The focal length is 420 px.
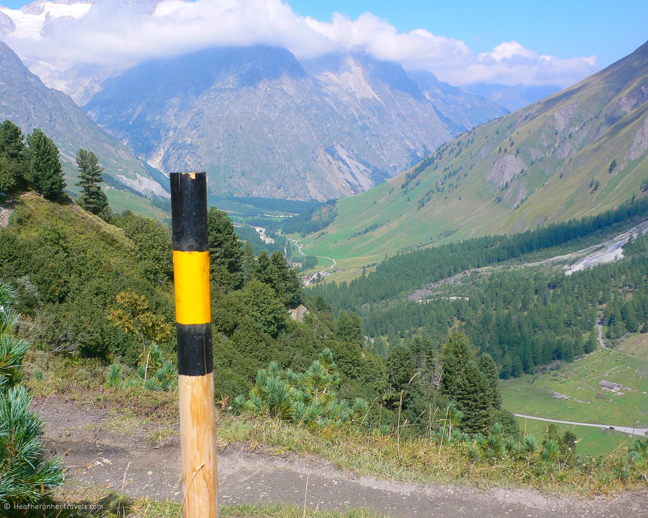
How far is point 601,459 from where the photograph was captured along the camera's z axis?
8462 millimetres

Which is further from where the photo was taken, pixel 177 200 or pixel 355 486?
pixel 355 486

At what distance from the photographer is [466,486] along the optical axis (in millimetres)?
7539

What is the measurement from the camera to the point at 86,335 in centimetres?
1973

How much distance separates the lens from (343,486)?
742 centimetres

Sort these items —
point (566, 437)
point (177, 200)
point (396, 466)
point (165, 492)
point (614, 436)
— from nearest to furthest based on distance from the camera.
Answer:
point (177, 200) < point (165, 492) < point (396, 466) < point (566, 437) < point (614, 436)

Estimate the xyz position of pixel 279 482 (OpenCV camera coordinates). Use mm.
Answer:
(-775, 3931, 7483)

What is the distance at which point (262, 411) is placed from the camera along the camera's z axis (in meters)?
9.93

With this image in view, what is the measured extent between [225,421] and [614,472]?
7944mm

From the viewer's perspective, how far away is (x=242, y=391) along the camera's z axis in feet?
53.7

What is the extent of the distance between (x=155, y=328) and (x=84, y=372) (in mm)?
15510

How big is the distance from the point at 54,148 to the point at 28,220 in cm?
887

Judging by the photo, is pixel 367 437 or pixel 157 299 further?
pixel 157 299

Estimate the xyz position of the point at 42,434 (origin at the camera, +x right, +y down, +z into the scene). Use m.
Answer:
(-2.06, 1.29, 3.13)

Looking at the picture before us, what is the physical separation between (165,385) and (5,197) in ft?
97.0

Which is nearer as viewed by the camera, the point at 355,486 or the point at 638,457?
the point at 355,486

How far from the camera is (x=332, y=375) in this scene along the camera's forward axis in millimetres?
12524

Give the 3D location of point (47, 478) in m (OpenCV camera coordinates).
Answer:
(-2.02, 1.60, 3.13)

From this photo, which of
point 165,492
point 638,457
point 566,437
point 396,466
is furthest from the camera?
point 566,437

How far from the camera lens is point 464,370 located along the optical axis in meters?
42.1

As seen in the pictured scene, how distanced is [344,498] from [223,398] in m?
4.22

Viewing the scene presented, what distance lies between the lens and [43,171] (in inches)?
1365

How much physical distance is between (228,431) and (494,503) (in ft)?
17.0
